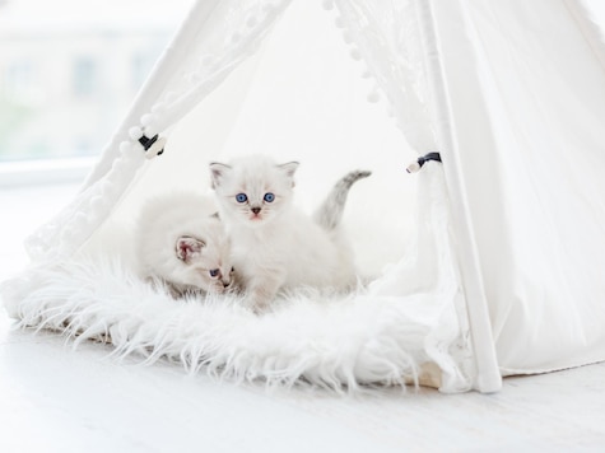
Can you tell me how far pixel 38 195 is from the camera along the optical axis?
150 inches

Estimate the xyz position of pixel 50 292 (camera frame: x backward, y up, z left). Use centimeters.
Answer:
(-217, -12, 46)

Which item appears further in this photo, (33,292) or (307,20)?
(307,20)

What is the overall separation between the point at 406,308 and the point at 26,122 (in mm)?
2960

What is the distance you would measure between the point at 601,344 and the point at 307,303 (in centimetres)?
49

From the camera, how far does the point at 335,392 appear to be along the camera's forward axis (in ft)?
5.91

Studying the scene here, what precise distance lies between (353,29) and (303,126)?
2.33 ft

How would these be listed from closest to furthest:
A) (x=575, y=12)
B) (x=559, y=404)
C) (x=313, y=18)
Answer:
(x=559, y=404), (x=575, y=12), (x=313, y=18)

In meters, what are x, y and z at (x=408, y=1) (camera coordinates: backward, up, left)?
(-1.96, 0.37, -0.17)

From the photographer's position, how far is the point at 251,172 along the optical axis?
213cm

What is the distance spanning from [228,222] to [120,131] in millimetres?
266

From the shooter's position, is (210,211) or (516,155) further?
(210,211)

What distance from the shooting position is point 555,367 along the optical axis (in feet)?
6.30

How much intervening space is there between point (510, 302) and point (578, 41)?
0.54 m

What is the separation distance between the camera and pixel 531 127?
2.03 m

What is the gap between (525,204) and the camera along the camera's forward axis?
77.3 inches

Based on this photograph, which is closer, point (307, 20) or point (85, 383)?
point (85, 383)

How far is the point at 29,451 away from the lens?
1576mm

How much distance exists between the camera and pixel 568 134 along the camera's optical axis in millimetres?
2075

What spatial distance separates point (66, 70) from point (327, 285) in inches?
104

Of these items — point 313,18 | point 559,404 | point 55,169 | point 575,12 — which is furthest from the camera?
point 55,169

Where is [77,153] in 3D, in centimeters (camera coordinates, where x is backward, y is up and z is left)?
(-426, 26, 81)

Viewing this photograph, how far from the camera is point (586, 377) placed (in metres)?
1.89
